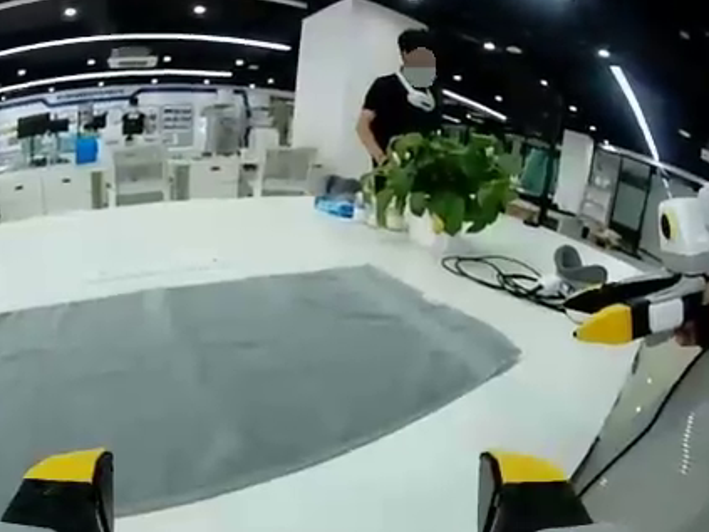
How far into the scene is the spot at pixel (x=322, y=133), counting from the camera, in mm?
3363 mm
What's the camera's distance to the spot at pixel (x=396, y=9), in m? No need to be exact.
3.29 m
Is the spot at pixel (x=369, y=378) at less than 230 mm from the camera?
no
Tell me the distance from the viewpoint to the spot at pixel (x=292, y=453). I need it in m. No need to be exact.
0.25 m
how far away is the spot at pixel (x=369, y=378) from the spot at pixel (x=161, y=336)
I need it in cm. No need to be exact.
24 cm
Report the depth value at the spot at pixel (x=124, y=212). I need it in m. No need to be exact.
0.87 m
